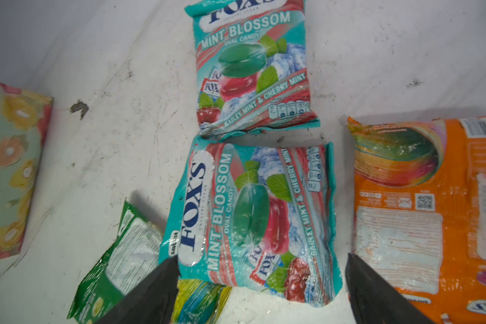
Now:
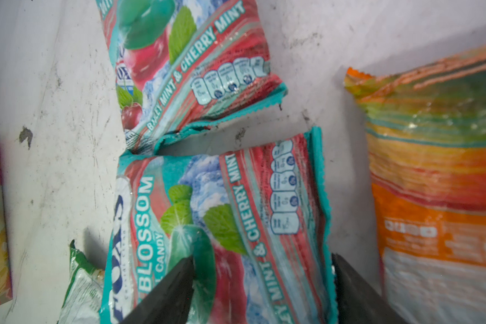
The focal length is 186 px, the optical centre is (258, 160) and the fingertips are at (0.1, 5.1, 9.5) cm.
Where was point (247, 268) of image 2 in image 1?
[290, 209]
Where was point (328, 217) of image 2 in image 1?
[334, 187]
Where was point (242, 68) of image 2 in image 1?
[300, 105]
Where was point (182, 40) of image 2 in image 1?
[267, 82]
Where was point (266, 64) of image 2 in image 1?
[309, 105]
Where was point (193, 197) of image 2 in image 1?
[260, 168]
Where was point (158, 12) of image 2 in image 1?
[253, 63]
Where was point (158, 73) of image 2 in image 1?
[245, 95]
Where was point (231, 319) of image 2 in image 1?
[278, 236]
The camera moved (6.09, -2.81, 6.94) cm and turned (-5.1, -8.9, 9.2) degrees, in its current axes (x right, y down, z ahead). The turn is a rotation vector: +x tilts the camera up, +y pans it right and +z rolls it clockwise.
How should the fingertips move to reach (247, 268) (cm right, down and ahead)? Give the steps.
Match in image 1: (290, 209)
Lens distortion: small
With the camera's turn undone = (290, 209) rotated by (5.1, 8.9, -9.2) degrees = (326, 185)
Parallax in y = 185 - 268 = -83 px
Pixels from centre = 185 - 160 = 25 px
Depth = (focal length · move down - pixels from centre · move ahead) / parallax = (186 · (-2.81) - 25 · 6.94) / (-83) = (-522.66 - 173.5) / (-83) = -696.16 / (-83) = 8.4 cm
Right of the camera ≈ -0.5 cm
Down from the camera ≈ 4.6 cm
From the fingertips = (right, down, depth) - fingertips = (-0.5, 4.6, 8.4) - (0.1, 5.1, 9.5) = (-0.6, -0.5, -1.1) cm
Between the fingers? yes
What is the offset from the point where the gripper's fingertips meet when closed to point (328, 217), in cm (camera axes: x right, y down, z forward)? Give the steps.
Match in image 1: (334, 187)
Lens distortion: small
With the camera's turn undone = (334, 187) rotated by (5.1, 8.9, -9.2) degrees = (372, 156)
Parallax in y = 156 - 217 = -61 px
Pixels from centre = 156 - 160 = -4 px
Depth = (focal length · move down - pixels from centre · move ahead) / parallax = (186 · (-2.81) - (-4) · 6.94) / (-61) = (-522.66 - (-27.76)) / (-61) = -494.9 / (-61) = 8.1 cm
Right of the camera ≈ 3.0 cm
Down from the camera ≈ 2.3 cm
From the fingertips = (right, down, depth) - fingertips = (3.0, 2.3, 8.1) - (0.1, 5.1, 9.5) = (2.9, -2.8, -1.4) cm
Between the fingers? no
